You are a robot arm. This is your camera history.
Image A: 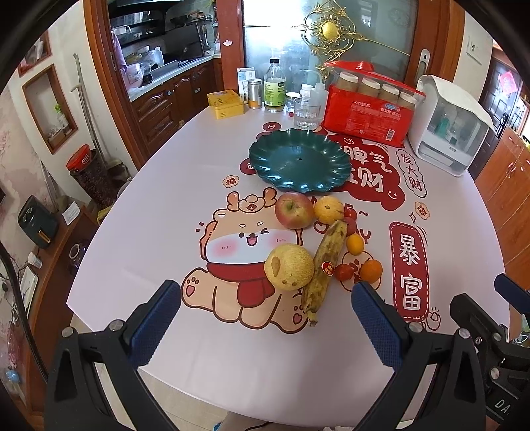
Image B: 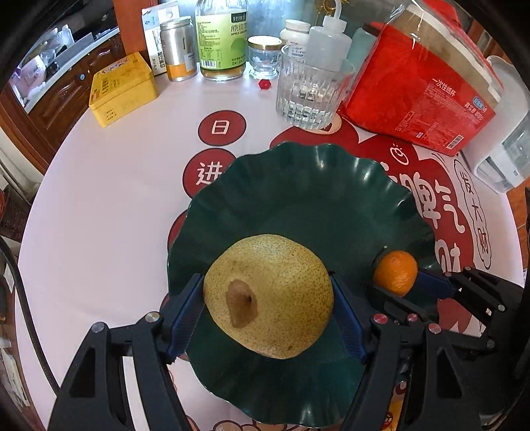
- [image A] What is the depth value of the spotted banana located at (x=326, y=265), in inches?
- 11.0 inches
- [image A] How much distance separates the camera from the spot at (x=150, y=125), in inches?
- 46.8 inches
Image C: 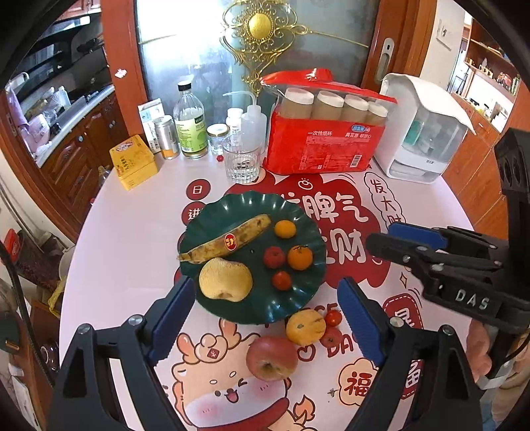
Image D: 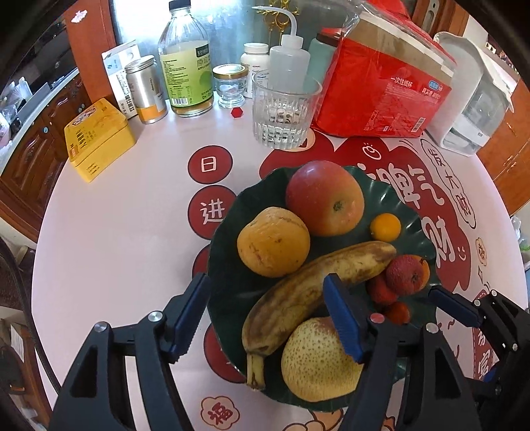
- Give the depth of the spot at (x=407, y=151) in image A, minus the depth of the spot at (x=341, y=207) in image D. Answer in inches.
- 14.9 inches
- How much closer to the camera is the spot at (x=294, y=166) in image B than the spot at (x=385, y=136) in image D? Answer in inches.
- 4.5 inches
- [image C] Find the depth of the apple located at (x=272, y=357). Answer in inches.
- 8.0 inches
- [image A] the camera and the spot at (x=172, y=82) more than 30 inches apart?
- yes
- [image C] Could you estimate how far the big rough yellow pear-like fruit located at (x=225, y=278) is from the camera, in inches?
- 9.8 inches
